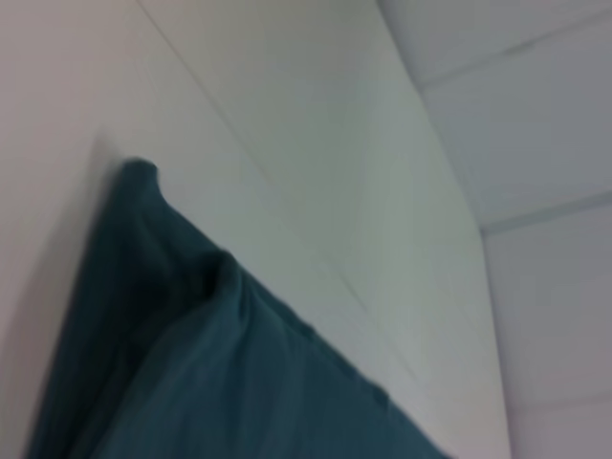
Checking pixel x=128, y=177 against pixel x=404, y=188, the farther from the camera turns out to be pixel x=404, y=188.
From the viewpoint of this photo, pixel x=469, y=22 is 36.7 in away.
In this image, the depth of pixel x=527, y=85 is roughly 39.4 in.
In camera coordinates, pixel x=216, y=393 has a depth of 11.0 in.
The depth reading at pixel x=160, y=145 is 12.4 in.
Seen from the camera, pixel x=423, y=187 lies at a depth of 34.4 in.
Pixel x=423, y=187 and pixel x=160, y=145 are 24.3 in apart.
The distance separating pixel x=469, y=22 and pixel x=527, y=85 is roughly 6.3 in.
